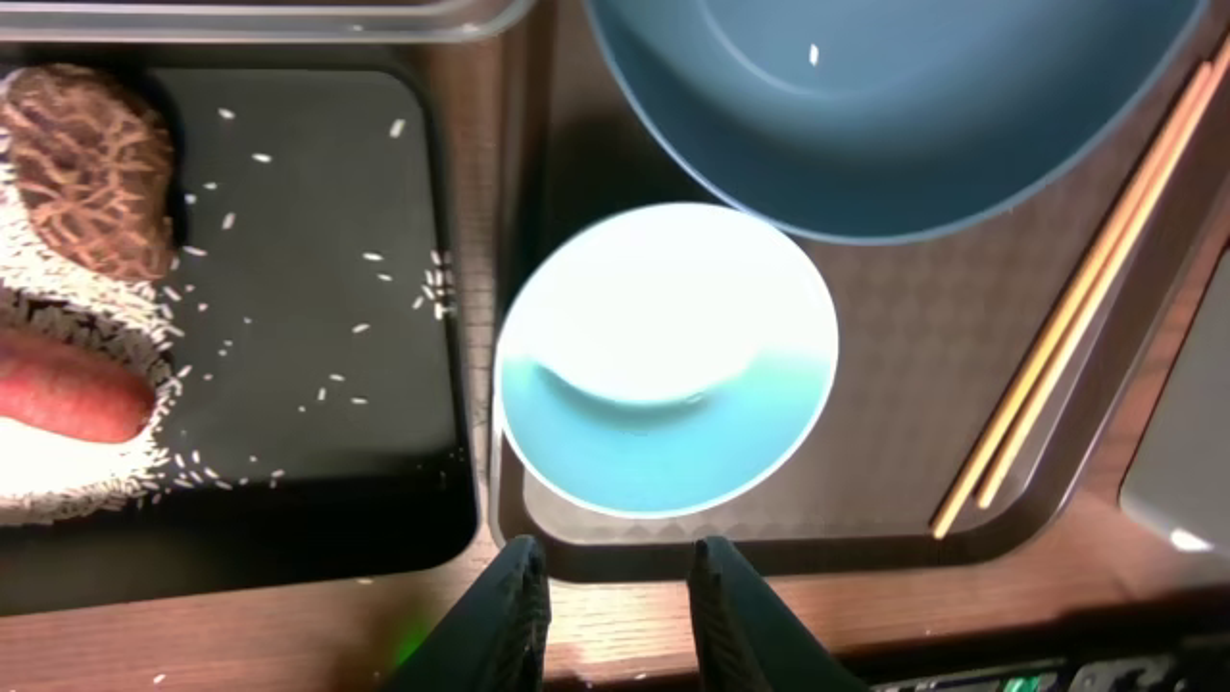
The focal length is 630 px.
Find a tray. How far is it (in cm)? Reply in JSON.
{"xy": [369, 510], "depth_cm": 26.3}
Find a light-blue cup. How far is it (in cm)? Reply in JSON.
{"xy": [667, 348], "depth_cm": 26.0}
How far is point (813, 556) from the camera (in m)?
0.32
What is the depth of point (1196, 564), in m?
0.39
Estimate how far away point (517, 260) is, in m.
0.24
